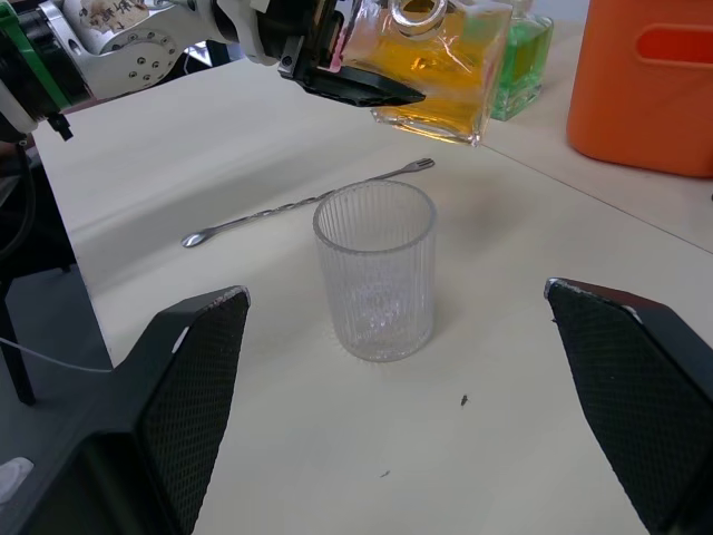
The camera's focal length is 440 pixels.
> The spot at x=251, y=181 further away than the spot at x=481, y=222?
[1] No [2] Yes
2
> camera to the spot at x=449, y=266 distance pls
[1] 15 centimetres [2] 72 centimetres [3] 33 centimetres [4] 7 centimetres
3
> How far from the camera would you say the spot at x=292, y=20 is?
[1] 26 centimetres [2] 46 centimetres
1
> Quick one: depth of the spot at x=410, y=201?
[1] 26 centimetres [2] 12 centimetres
1
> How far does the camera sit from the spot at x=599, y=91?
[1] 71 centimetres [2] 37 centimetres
2
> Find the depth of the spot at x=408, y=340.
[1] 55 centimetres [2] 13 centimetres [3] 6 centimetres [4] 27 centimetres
4
